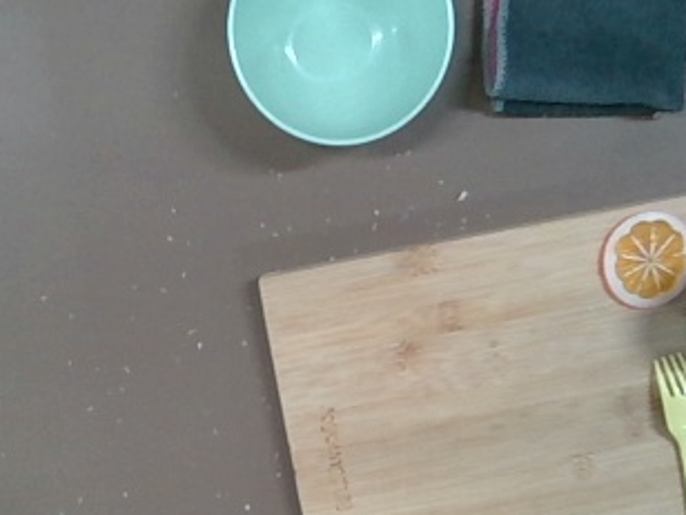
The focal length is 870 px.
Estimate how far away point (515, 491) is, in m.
0.543
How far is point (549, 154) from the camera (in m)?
0.519
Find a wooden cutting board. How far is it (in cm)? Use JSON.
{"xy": [486, 460], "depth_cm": 53.9}
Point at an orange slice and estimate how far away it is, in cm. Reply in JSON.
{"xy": [651, 250], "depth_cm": 51.3}
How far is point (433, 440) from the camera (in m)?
0.536
